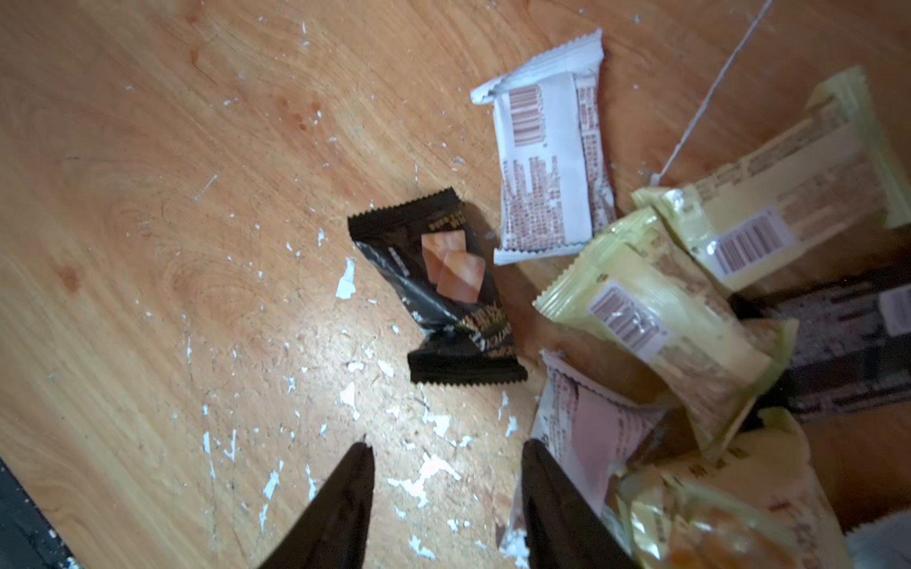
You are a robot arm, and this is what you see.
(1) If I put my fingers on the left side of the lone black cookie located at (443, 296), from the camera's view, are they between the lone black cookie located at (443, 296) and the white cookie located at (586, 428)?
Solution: No
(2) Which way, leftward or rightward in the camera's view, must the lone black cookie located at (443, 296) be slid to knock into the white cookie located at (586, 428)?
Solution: Rightward
